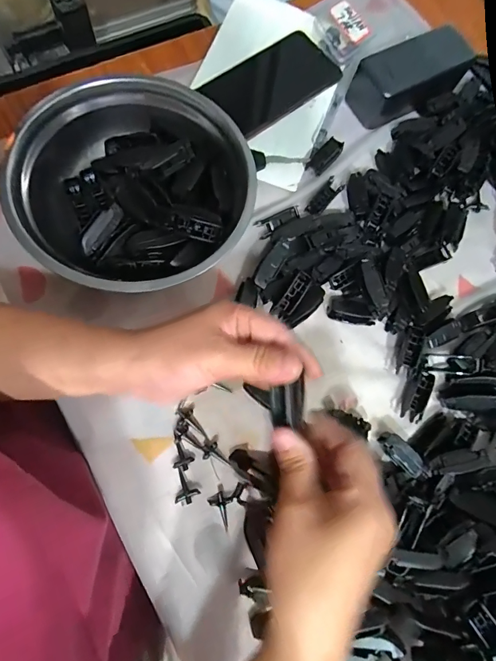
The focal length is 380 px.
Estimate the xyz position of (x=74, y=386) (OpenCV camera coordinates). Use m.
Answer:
(-0.117, 0.038, 0.259)

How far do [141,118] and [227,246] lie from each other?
16.7cm

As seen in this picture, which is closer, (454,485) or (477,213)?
(454,485)

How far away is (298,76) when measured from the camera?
1.443ft

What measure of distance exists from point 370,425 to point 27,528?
0.26 meters

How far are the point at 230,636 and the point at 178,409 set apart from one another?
0.18 metres

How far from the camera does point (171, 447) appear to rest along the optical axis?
325mm

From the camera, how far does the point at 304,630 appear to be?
0.19 meters

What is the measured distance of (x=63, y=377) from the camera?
0.25 meters

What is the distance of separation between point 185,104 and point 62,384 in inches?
10.91

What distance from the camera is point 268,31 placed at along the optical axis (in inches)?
16.59

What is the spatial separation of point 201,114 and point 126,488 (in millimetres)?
341

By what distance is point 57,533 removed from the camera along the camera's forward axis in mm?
224

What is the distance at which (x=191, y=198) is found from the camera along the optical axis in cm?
35.1

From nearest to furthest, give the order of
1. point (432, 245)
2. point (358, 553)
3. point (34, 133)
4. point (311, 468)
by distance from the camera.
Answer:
point (358, 553) < point (311, 468) < point (34, 133) < point (432, 245)

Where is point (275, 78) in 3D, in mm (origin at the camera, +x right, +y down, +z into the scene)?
(31, -287, 438)

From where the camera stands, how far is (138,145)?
0.36 m

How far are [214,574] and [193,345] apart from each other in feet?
0.66

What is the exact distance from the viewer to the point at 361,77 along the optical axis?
15.93 inches

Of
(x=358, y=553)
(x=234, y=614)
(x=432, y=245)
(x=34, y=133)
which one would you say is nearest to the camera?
(x=358, y=553)

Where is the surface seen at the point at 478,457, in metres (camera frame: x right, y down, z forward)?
(0.194, 0.107, 0.323)

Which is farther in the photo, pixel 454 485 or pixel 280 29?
pixel 280 29

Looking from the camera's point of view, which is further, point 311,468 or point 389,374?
point 389,374
